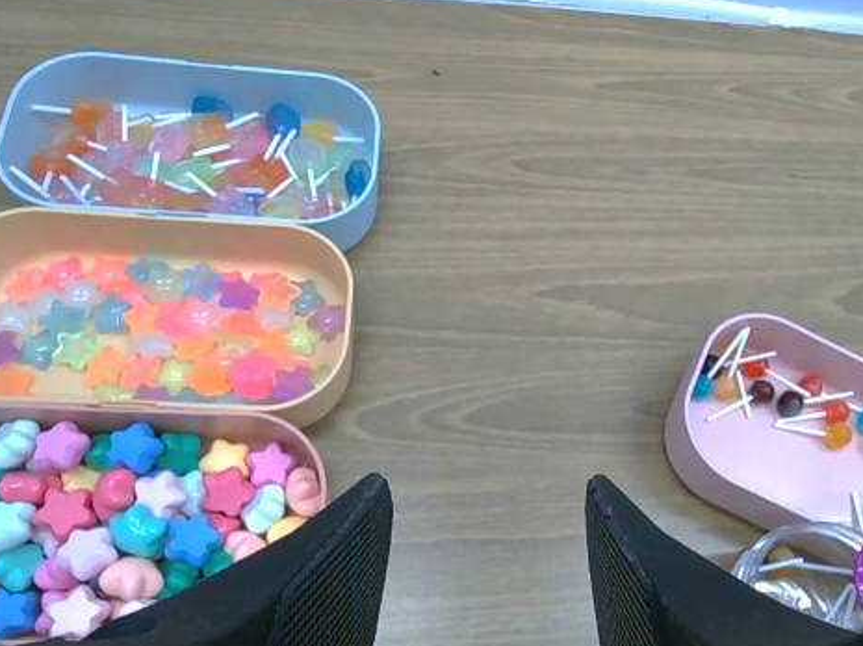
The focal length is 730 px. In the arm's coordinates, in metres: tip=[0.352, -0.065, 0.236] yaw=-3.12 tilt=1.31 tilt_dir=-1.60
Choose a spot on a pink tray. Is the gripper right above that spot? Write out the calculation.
Pink tray: pixel (772, 476)
Going straight down, the gripper lands at: (434, 628)
Offset right in the image ≈ 0.182 m
Offset up in the image ≈ 0.082 m
Image right, in the arm's axes = (cos(yaw), sin(yaw)) = (cos(-3.12), sin(-3.12)) = (-1.000, -0.022)
Image up, in the arm's axes = (-sin(yaw), cos(yaw)) = (0.022, -1.000)
Move = offset right * image right + offset up * image up = 0.182 * (-1.000, -0.022) + 0.082 * (0.022, -1.000) = (-0.180, -0.086) m
Goal = tip + move = (0.352, -0.065) + (-0.180, -0.086) = (0.172, -0.151) m
Distance to move = sqrt((-0.180)^2 + (-0.086)^2) = 0.199 m
Lined up (within 0.02 m)? 0.199 >= 0.02, so no
